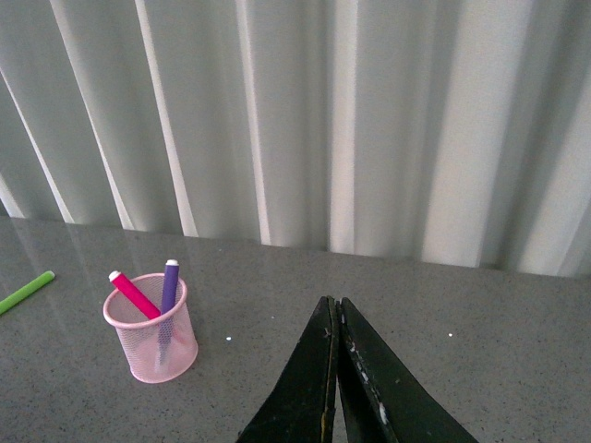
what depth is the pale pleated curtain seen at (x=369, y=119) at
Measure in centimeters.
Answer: 52.3
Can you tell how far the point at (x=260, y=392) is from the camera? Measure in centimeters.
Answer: 40.9
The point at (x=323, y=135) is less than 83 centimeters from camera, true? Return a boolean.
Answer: true
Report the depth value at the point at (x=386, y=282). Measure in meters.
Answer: 0.579
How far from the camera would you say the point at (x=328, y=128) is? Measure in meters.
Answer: 0.585
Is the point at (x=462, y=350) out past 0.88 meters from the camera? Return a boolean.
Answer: false
